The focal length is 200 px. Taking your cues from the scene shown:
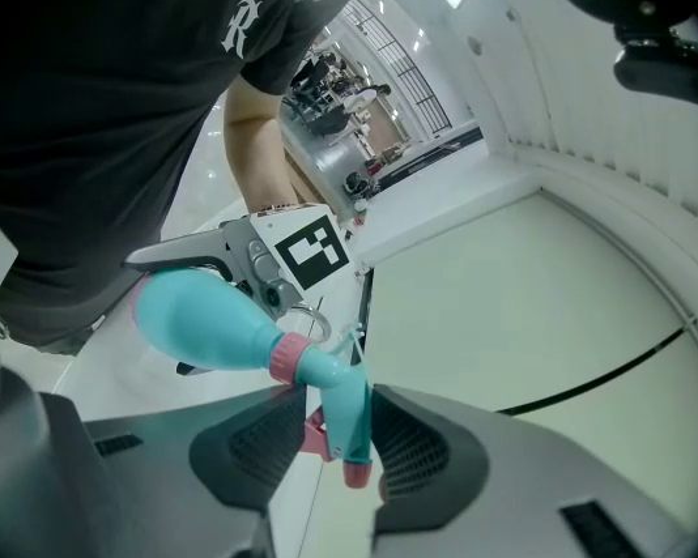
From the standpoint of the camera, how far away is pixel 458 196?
2.10 metres

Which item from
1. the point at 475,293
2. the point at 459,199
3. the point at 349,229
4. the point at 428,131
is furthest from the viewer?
the point at 428,131

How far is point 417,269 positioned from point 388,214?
4.499ft

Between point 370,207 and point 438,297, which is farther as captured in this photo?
point 370,207

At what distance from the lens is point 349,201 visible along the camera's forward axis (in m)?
3.77

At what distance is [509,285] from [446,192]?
1.69 m

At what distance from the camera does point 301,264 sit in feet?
0.62

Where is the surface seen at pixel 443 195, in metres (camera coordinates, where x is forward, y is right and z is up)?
(2.355, 1.237, 1.092)

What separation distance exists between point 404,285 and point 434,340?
71.4 centimetres

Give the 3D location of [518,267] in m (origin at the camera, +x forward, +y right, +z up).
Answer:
(1.226, 1.259, 0.099)

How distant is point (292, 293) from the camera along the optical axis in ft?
0.64

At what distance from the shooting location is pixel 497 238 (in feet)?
5.14

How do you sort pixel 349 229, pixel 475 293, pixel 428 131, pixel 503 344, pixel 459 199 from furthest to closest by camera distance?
pixel 428 131
pixel 349 229
pixel 459 199
pixel 475 293
pixel 503 344

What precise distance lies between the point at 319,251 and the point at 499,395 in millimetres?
1135

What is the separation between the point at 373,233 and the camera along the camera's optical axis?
272.5cm

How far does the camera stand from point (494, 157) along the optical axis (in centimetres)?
232.7

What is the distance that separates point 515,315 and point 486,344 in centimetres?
26.7

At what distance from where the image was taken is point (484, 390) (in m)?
0.82

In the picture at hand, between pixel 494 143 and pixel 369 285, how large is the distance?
2.90 meters

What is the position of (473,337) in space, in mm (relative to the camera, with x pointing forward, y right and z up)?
(1080, 773, -354)

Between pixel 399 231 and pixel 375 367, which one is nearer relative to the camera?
pixel 375 367

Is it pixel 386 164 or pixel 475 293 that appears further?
pixel 386 164

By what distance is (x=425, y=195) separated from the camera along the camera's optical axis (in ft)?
8.86
